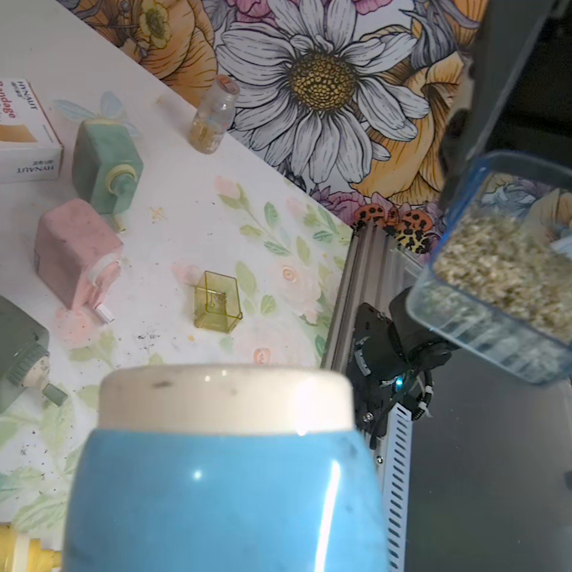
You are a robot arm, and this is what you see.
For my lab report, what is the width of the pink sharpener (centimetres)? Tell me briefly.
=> Maybe 8.3cm.
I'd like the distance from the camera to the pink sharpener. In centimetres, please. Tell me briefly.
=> The camera is 36.7cm from the pink sharpener.
